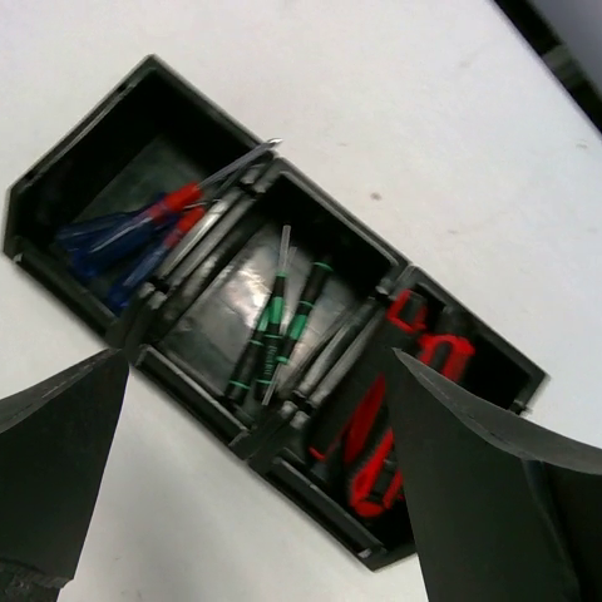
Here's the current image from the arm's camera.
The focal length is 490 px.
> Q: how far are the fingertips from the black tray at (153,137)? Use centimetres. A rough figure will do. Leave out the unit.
33
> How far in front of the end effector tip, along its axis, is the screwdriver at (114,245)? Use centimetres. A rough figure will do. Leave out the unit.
19
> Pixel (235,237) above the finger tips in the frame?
yes
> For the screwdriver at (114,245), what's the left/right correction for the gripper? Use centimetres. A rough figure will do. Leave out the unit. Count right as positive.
-12
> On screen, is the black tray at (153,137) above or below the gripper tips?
above
